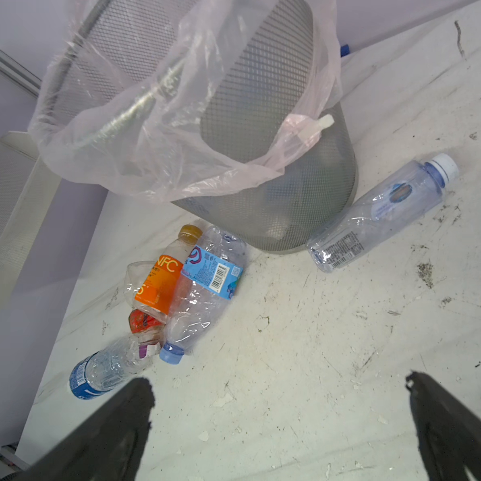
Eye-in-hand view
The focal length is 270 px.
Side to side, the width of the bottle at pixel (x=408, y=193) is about 55 millimetres.
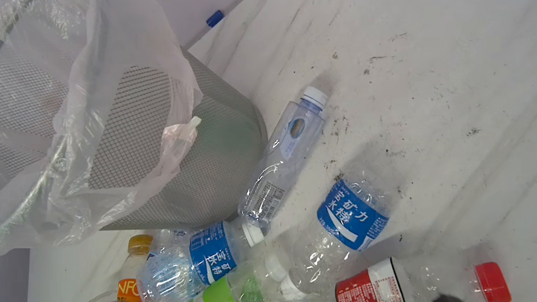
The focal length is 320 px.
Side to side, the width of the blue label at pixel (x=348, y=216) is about 45 millimetres.
